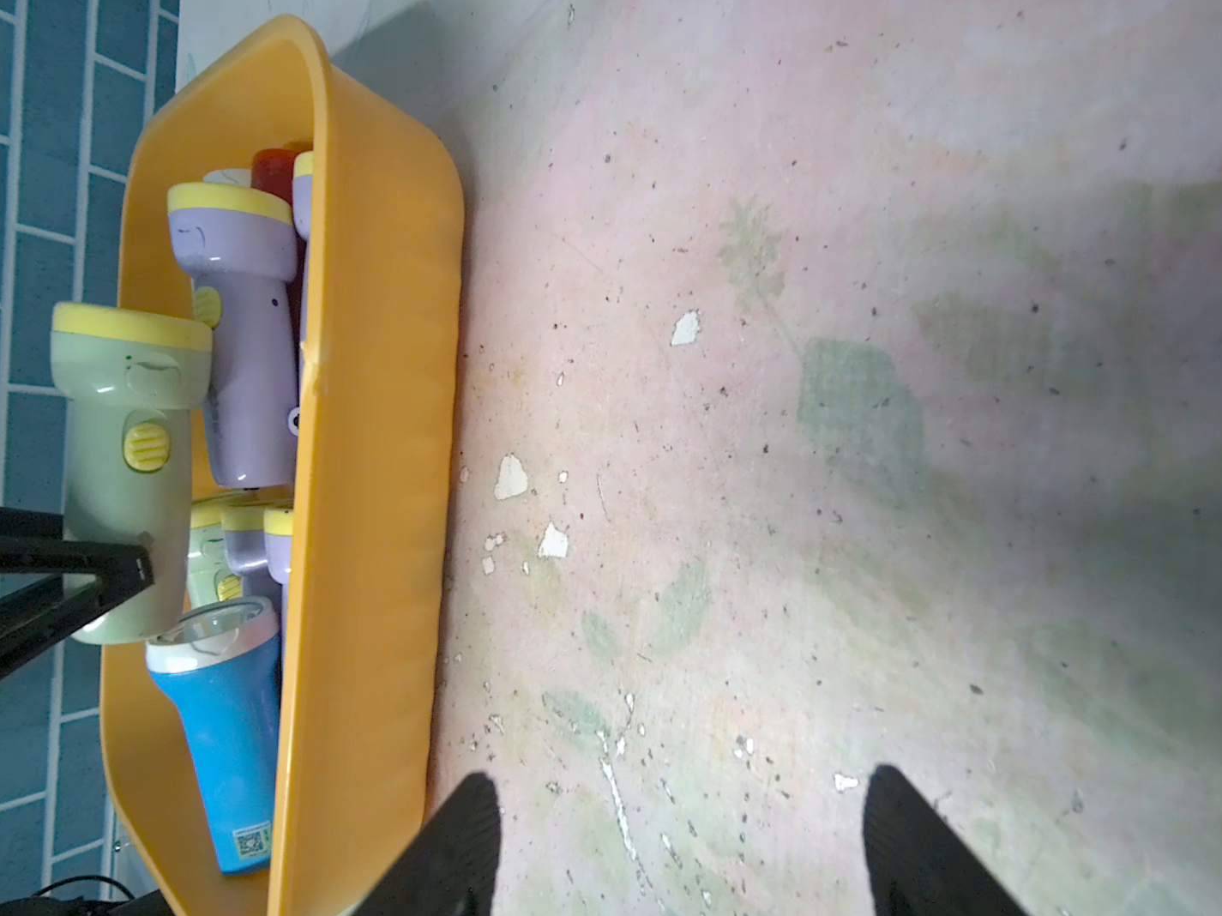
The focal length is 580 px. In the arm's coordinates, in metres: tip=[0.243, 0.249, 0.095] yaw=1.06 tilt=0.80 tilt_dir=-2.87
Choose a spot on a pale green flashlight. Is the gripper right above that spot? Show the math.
Pale green flashlight: pixel (119, 465)
Going straight down, the gripper lands at: (845, 672)
Gap right in the picture ≈ -0.239 m
Gap up in the picture ≈ 0.056 m
Picture right, in the arm's axes = (cos(yaw), sin(yaw)) = (cos(1.06), sin(1.06)) = (0.489, 0.872)
Picture up, in the arm's axes = (-sin(yaw), cos(yaw)) = (-0.872, 0.489)
Move = gap right * picture right + gap up * picture up = -0.239 * (0.489, 0.872) + 0.056 * (-0.872, 0.489) = (-0.166, -0.181) m
Target = tip + move = (0.243, 0.249) + (-0.166, -0.181) = (0.077, 0.068) m
Length of the move = sqrt((-0.166)^2 + (-0.181)^2) = 0.246 m
Lined up (within 0.02 m)? 0.246 >= 0.02, so no
